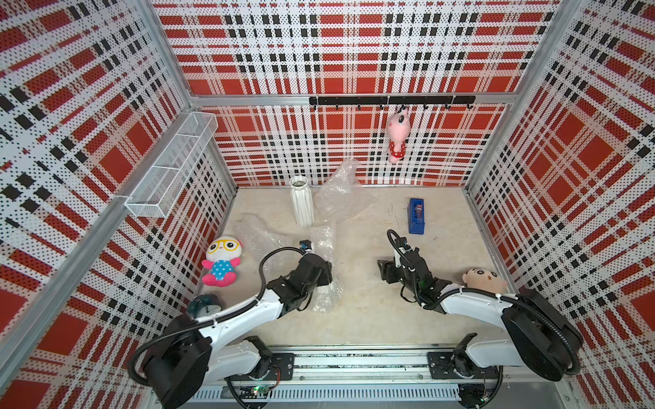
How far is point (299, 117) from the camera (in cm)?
99.1
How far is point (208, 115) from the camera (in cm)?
89.9
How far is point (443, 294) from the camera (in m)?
0.615
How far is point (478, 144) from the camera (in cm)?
109.3
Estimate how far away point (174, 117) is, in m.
0.855
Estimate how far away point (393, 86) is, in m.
0.898
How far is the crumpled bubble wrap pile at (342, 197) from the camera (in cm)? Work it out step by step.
Physical size ≈ 22.9 cm
Edges: (330, 176), (353, 218)
Size in the image = √((353 − 330)² + (218 − 176)²) = 48 px
Focal length ≈ 250 px
Depth = focal length × physical size ÷ size in the image = 250 × 22.9 ÷ 48 = 119.3 cm
